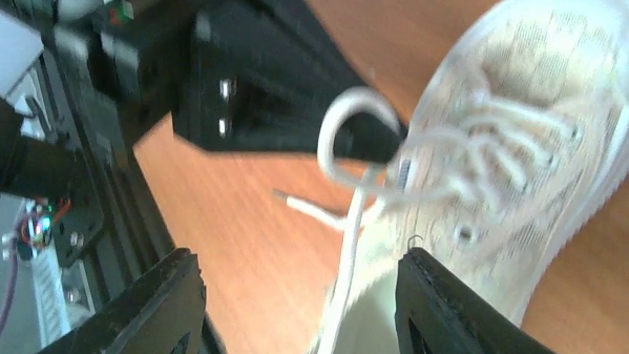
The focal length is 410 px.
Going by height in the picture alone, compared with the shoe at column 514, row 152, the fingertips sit lower.
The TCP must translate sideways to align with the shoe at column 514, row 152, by 9.1cm to the right.
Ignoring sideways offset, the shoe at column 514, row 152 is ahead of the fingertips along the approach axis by 8.1cm.
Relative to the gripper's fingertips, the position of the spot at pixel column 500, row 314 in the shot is lower.
